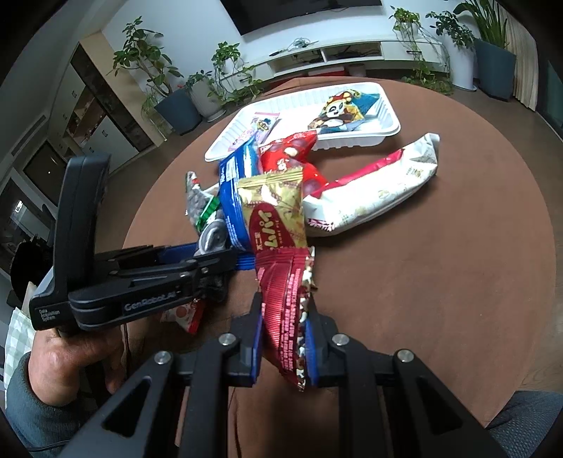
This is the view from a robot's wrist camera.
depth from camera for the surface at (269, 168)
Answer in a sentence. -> In camera coordinates, the surface at (269, 168) has a depth of 7.6 in.
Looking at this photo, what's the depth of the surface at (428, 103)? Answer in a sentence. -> The distance between the lens and the surface at (428, 103) is 9.3 in.
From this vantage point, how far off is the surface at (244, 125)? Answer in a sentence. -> From the look of it, the surface at (244, 125) is 13.8 in from the camera.
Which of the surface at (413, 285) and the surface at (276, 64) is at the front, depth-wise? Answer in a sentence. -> When the surface at (413, 285) and the surface at (276, 64) are compared by distance to the camera, the closer is the surface at (413, 285).
